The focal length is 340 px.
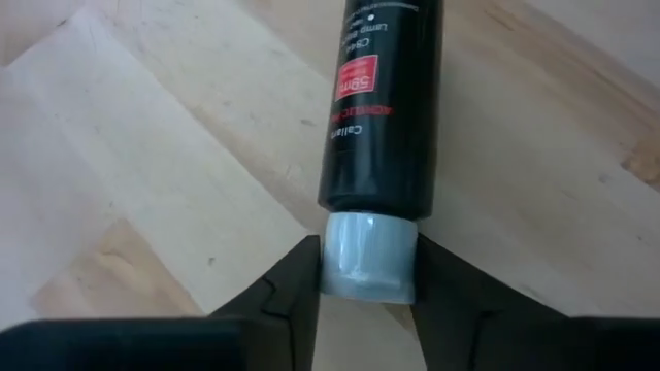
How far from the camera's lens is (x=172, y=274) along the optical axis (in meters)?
0.115

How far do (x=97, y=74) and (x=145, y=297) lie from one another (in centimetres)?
9.6

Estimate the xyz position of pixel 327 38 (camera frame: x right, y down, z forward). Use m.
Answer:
(-0.002, -0.061, 0.135)

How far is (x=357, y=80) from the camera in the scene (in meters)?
0.093

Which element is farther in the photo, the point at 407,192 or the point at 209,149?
the point at 209,149

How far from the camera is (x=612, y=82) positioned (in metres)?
0.121

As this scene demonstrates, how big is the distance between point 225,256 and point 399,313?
0.062m

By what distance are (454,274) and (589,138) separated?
8.3cm

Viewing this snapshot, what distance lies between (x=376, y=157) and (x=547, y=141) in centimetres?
7.1

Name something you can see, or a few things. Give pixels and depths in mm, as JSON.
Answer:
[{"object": "black paint tube", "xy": [382, 114], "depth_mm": 89}]

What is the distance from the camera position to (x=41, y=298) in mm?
117

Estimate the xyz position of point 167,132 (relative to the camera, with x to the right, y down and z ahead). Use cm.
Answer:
(-6.4, -2.2, 13.0)

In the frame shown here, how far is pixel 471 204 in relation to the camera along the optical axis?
0.372ft

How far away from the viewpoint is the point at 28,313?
0.380 ft

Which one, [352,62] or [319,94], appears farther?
[319,94]

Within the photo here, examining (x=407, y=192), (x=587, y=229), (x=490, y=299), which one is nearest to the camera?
(x=490, y=299)

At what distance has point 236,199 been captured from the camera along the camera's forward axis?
12.0 centimetres

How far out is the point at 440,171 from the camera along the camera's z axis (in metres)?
0.117
